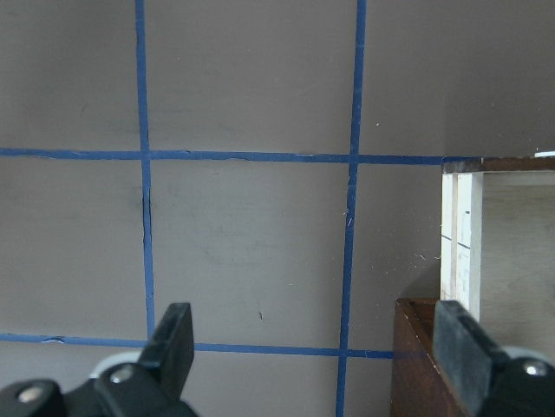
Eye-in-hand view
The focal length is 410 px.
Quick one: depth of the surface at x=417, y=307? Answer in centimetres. About 45.4cm from the camera.
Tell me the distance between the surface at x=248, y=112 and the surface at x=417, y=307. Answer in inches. It comes to 11.4in.
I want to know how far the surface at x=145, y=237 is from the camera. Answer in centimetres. It's about 48.1cm away.
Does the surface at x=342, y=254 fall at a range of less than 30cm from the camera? No
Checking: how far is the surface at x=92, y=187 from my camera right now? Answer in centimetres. The surface at x=92, y=187 sits about 47.4cm away.
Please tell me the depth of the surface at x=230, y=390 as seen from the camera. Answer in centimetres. Depth: 51.1cm.
